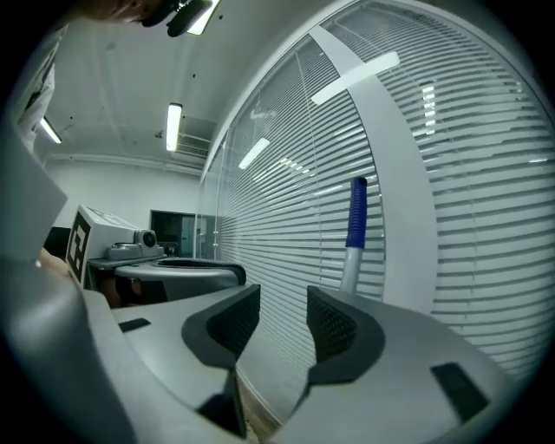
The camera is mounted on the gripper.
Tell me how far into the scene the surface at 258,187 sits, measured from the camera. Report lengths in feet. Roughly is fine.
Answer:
2ft
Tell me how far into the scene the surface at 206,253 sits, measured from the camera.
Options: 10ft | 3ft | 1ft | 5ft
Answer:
5ft
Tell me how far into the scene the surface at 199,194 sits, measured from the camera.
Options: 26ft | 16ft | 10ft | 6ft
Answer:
10ft
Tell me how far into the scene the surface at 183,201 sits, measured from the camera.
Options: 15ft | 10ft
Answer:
10ft
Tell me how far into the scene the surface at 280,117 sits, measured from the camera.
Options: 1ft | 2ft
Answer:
2ft
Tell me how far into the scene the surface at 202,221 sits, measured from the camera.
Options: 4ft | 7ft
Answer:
7ft
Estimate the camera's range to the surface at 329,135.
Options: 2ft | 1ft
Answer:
1ft
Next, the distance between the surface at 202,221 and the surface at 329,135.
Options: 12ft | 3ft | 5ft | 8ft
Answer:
8ft
